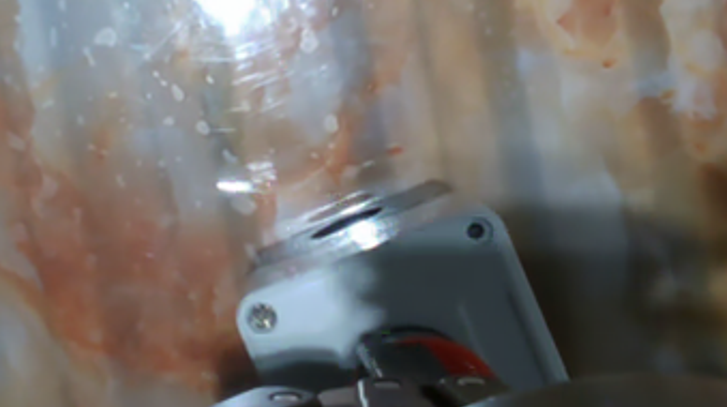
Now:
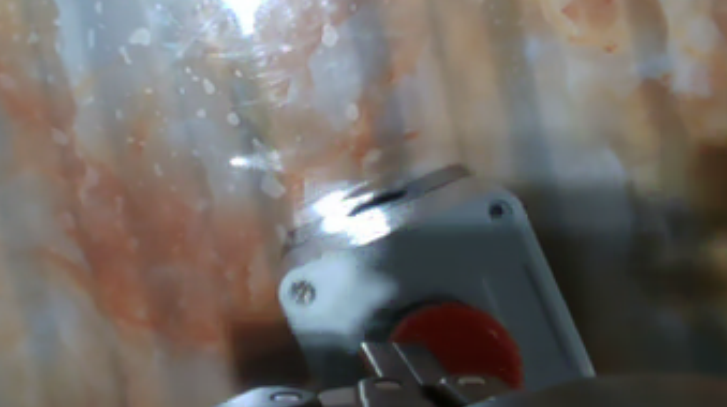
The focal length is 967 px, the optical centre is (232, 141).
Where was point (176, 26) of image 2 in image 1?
[145, 27]
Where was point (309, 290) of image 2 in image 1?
[270, 314]
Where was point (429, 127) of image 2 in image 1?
[413, 142]
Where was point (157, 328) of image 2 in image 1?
[114, 353]
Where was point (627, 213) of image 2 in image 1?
[622, 240]
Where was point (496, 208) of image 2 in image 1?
[476, 227]
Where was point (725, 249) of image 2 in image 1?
[726, 282]
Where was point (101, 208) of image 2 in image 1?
[58, 221]
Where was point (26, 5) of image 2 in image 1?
out of view
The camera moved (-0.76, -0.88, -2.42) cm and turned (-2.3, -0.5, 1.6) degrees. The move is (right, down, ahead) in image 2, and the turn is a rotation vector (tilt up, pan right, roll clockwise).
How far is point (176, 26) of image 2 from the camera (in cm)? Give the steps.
Match in image 1: (145, 27)
Lens distortion: small
Corrected for the turn = (145, 27) rotated by (2.3, 0.5, -1.6) degrees = (149, -10)
Disparity in y = -10 − 26 = -36 px
Pixels from centre = -10 − 141 = -151 px
Depth = (focal length × move down − pixels from centre × move ahead) / disparity = (967 × (-0.88) − (-151) × (-2.42)) / (-36) = (-850.96 − 365.42) / (-36) = -1216.38 / (-36) = 33.8 cm
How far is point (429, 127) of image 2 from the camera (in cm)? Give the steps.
Match in image 1: (413, 142)
Lens distortion: small
Corrected for the turn = (413, 142) rotated by (2.3, 0.5, -1.6) degrees = (421, 98)
Disparity in y = 98 − 127 = -29 px
Pixels from centre = 98 − 141 = -43 px
Depth = (focal length × move down − pixels from centre × move ahead) / disparity = (967 × (-0.88) − (-43) × (-2.42)) / (-29) = (-850.96 − 104.06) / (-29) = -955.02 / (-29) = 32.9 cm
